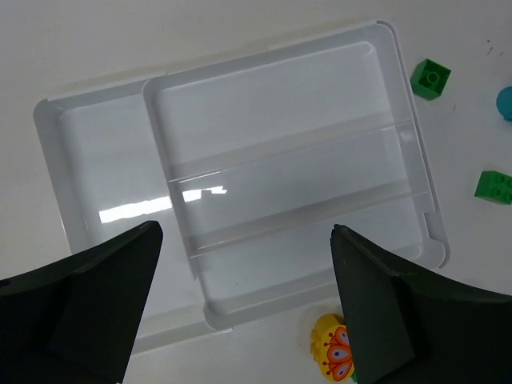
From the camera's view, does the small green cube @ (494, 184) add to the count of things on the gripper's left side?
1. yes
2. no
2
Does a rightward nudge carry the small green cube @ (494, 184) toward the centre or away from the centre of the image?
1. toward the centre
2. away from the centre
2
